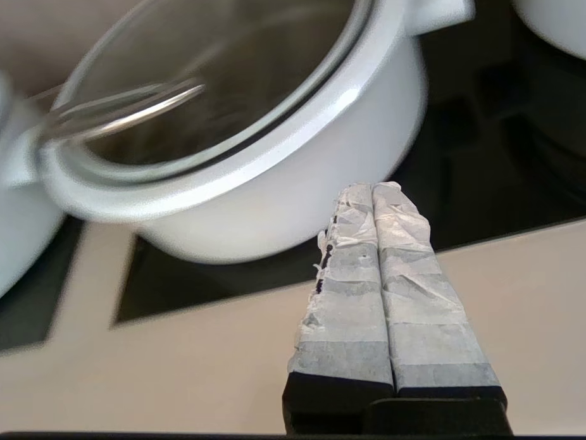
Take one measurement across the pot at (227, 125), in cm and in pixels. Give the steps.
Physical span ~ 32.0 cm
Opposite edges: (47, 125), (418, 125)
Span in the image = 418 - 47 = 371 px
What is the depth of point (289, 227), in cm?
32.6
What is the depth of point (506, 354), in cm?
25.7
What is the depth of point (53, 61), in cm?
62.2
